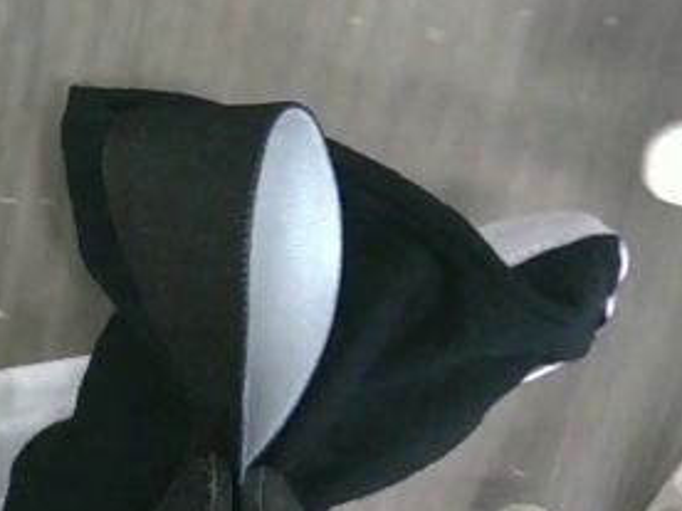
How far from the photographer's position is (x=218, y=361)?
0.459 ft

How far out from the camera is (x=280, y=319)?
0.482 feet

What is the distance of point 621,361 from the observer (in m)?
0.274

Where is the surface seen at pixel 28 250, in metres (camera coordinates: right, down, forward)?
(-0.052, -0.001, 0.175)

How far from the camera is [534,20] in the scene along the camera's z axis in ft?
0.744

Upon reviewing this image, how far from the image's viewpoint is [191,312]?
14.3 cm

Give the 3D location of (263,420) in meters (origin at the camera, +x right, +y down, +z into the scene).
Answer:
(-0.011, 0.022, 0.142)

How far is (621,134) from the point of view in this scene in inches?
9.89

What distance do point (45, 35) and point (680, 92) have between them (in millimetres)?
155

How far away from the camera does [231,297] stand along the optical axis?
0.462 feet

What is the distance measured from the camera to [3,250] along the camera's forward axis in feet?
0.564

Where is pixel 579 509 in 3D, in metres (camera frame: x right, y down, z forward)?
(0.062, 0.067, 0.280)

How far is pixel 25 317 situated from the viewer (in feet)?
0.581

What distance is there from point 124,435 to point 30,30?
66 millimetres
